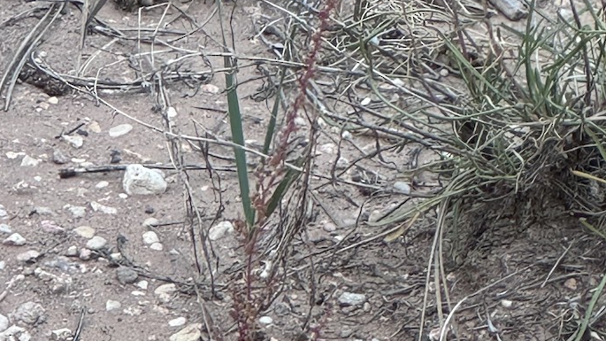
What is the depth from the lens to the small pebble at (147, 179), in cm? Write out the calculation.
Edge pixels: (122, 182), (167, 182)
Real size parallel to the image plane ≈ 10.5 cm
Size in the image = 167 − 122 = 45 px
Focal length ≈ 1400 px
Distance from the camera = focal length × real size / size in the image = 1400 × 10.5 / 45 = 326.7 cm
